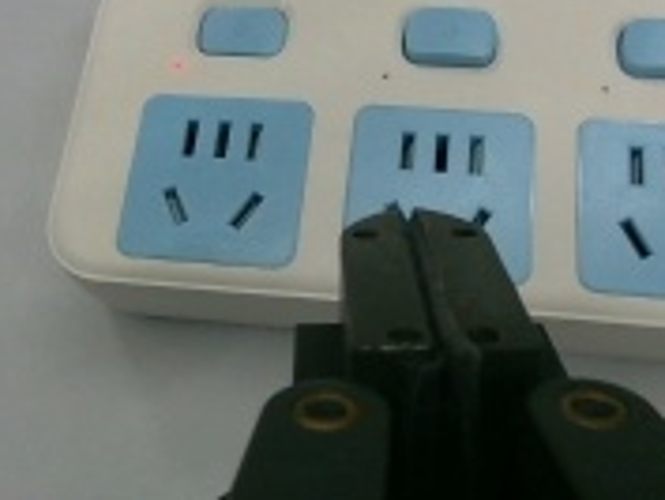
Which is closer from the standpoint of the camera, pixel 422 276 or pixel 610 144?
pixel 422 276

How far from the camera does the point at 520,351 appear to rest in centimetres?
8.0

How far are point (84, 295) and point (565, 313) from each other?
10.4 centimetres

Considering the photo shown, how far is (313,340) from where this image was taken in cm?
9.2

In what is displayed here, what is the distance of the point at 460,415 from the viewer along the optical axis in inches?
3.13

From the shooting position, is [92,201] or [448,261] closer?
[448,261]

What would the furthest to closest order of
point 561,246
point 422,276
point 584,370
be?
point 584,370 > point 561,246 > point 422,276

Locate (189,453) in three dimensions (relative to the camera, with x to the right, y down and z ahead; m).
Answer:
(-0.029, 0.042, 0.170)

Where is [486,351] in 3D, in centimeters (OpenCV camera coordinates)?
(1.5, 1.0, 8.0)

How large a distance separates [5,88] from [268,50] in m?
0.078

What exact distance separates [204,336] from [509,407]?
10.8 cm

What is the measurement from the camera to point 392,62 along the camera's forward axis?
160 mm

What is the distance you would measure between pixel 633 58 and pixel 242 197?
3.10 inches

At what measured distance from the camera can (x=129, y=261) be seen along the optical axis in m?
0.152

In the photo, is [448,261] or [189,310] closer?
[448,261]

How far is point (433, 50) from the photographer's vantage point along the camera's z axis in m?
0.157

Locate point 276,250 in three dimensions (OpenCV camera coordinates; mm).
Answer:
(-10, 0, 150)

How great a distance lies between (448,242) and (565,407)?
0.039 meters

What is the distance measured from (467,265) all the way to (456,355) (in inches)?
0.80

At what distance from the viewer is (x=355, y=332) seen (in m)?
0.084

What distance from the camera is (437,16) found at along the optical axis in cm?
16.0

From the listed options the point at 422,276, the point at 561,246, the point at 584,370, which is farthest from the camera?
the point at 584,370

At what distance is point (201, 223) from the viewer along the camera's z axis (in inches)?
6.03
